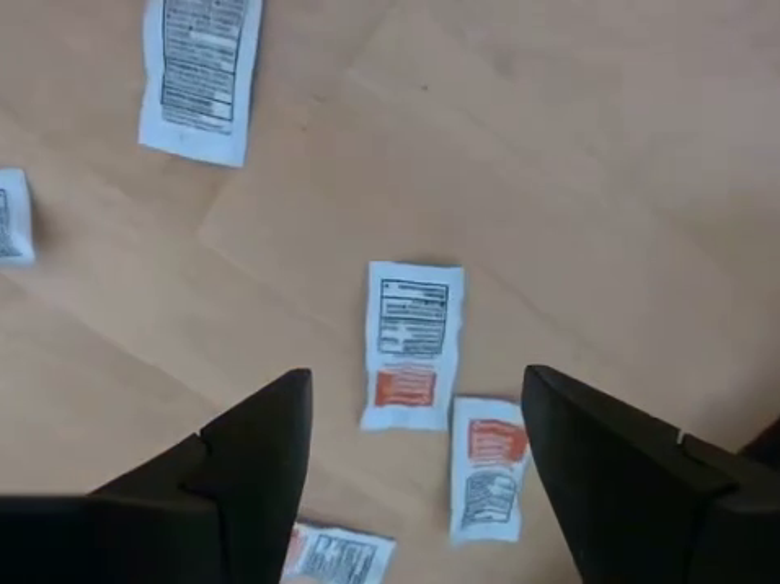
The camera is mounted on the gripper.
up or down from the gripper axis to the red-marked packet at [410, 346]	down
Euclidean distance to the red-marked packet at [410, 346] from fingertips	6.8 cm
